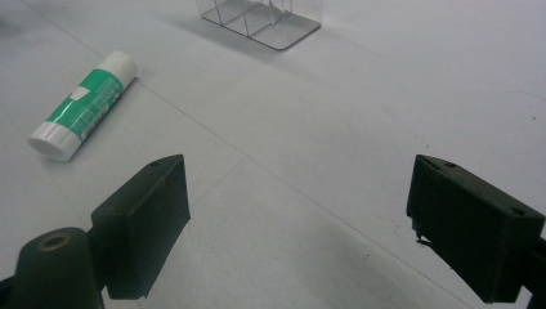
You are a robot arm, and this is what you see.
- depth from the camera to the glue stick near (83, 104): 19.3 cm
